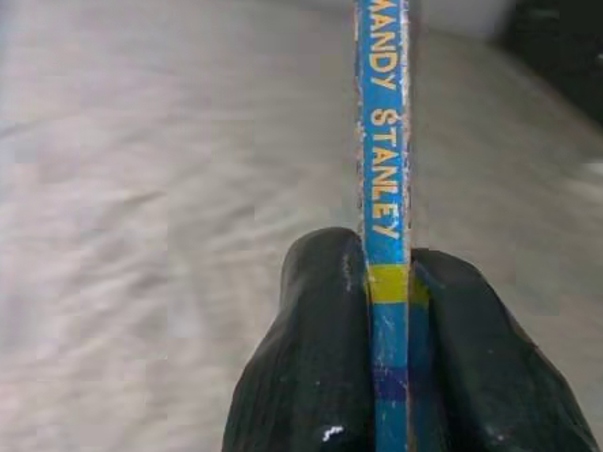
Estimate how far from the lens the thin book @ (383, 174) is. [inches] 3.4 inches
nearer the camera? the spot at pixel (53, 380) or the spot at pixel (172, 238) the spot at pixel (53, 380)
Find the distance between the spot at pixel (166, 346) and the camera. [inches] 20.2 inches
which one closer to camera, the spot at pixel (41, 49) or the spot at pixel (18, 211)? the spot at pixel (18, 211)
Could you work out the distance between the thin book @ (383, 174) and the spot at pixel (403, 311)? [inches] 0.8 inches
Give the 3D distance separating the spot at pixel (166, 346) and the spot at pixel (53, 380). [inches] 3.7 inches
